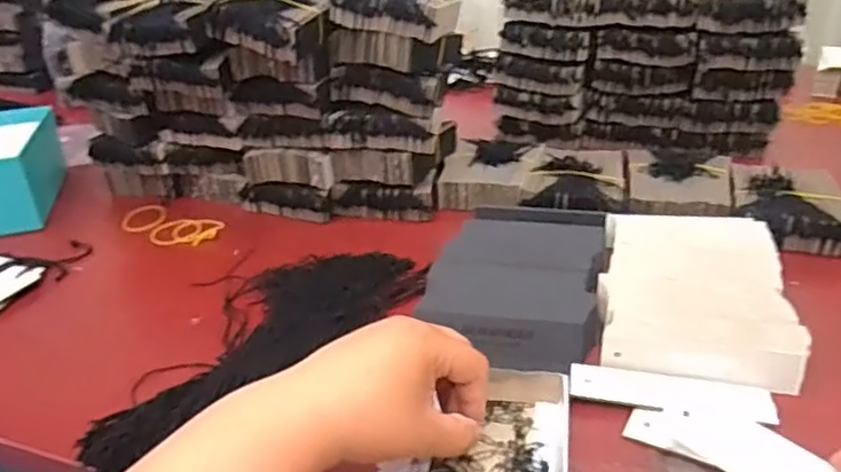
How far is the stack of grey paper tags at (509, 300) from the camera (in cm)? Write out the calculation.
Edges: (412, 313), (598, 313)
True span ≈ 16.0 cm
Span in the image = 598 − 412 = 186 px
Focal length ≈ 670 px
Depth = focal length × true span / span in the image = 670 × 16.0 / 186 = 57.6 cm
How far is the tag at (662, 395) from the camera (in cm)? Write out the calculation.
Edges: (569, 379), (776, 408)
True span ≈ 13.9 cm
Span in the image = √((776 − 569)² + (408 − 379)²) = 209 px
Depth = focal length × true span / span in the image = 670 × 13.9 / 209 = 44.6 cm
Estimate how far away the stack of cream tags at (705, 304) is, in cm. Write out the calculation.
Edges: (601, 340), (812, 339)
True span ≈ 16.8 cm
Span in the image = √((812 − 601)² + (340 − 339)²) = 211 px
Depth = focal length × true span / span in the image = 670 × 16.8 / 211 = 53.3 cm
